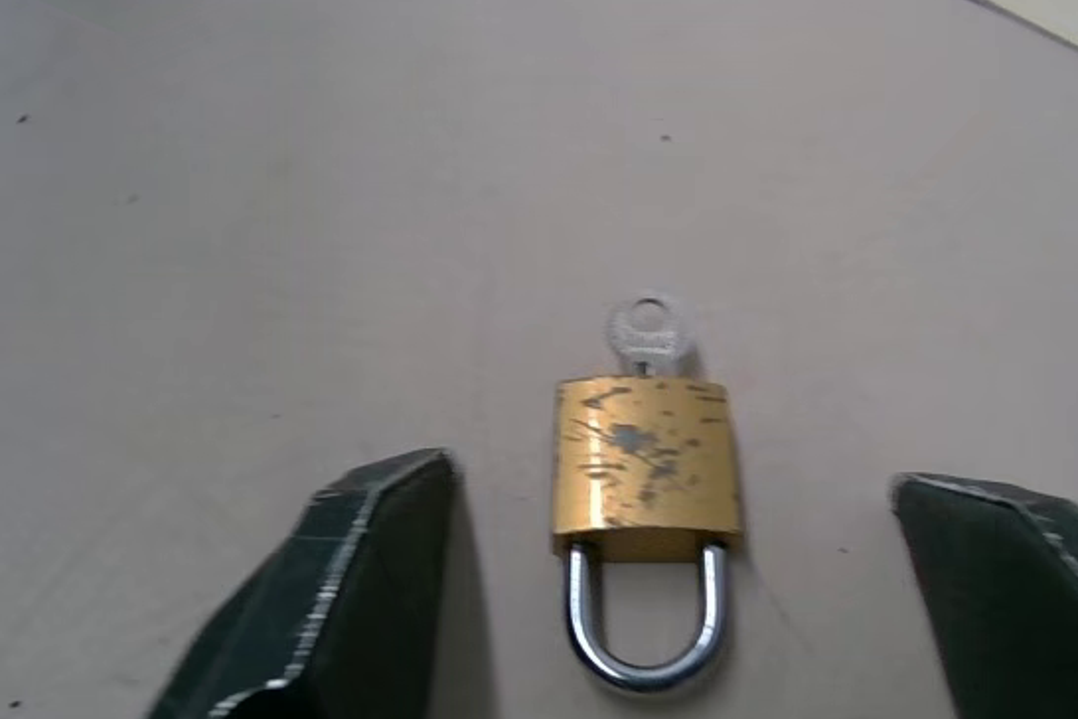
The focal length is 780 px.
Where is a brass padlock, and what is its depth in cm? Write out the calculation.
Pixel: (646, 463)
Endpoints: (553, 494), (737, 494)
Apparent size = 737 - 553 = 184 px
Actual size: about 2.3 cm
Distance = focal length * actual size / apparent size = 780 * 2.3 / 184 = 9.7 cm
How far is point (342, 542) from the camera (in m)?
0.070
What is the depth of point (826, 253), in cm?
12.7
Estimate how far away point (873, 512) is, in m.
0.104
